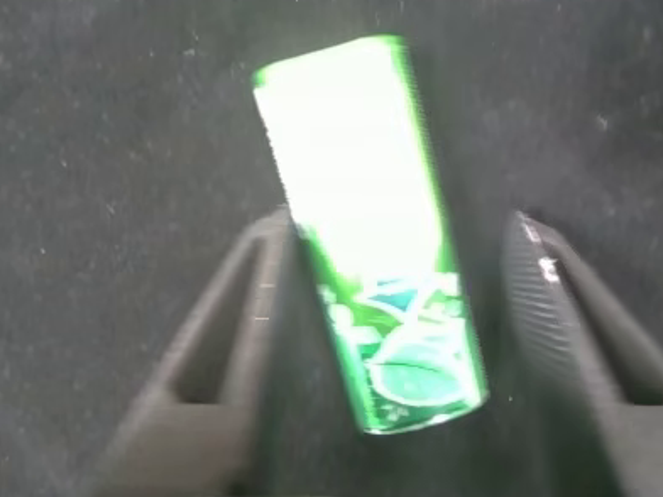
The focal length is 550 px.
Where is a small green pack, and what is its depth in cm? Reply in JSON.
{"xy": [367, 225], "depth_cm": 10.7}
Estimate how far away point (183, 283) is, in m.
0.124
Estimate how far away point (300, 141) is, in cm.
10.5
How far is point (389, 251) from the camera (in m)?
0.108
